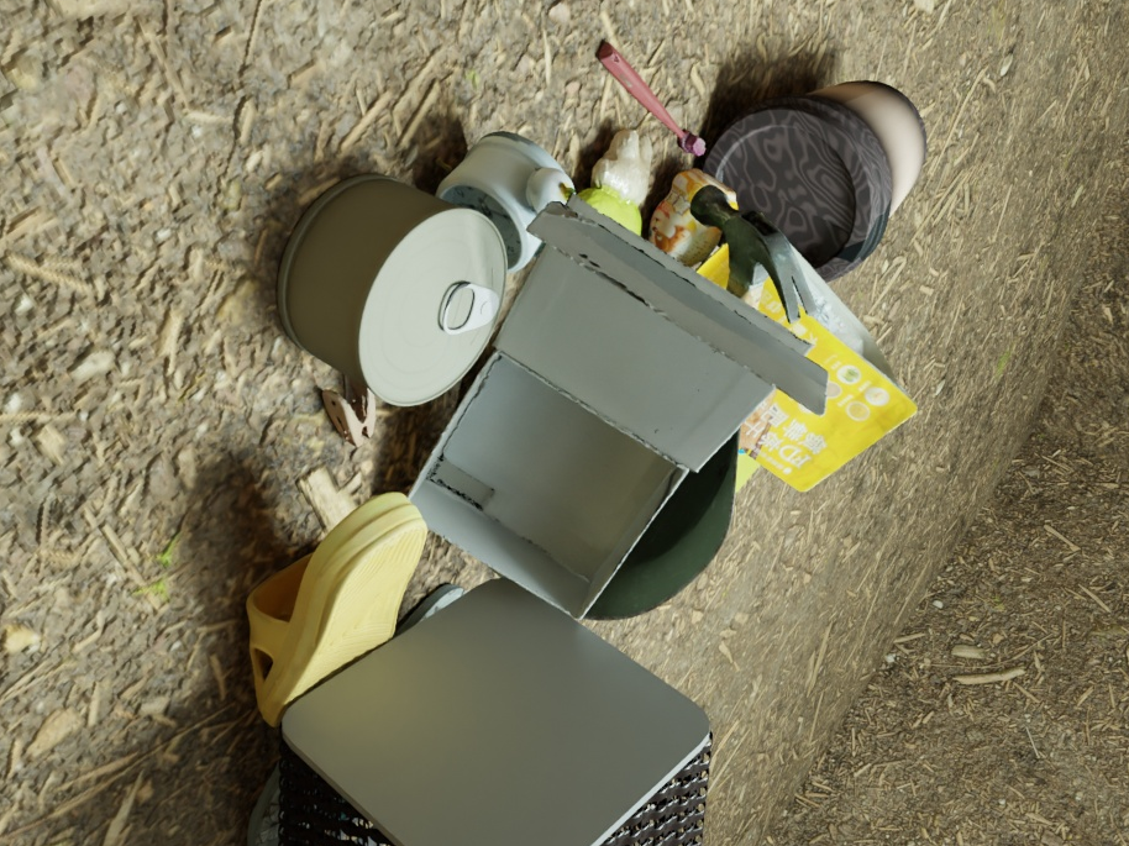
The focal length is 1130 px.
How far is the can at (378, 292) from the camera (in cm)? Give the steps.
Edges: (283, 252), (492, 334)
Actual size ≈ 13.9 cm
Apparent size = sqrt((492 - 283)^2 + (334 - 252)^2) = 225 px
Distance = focal length * actual size / apparent size = 1130 * 13.9 / 225 = 69.8 cm
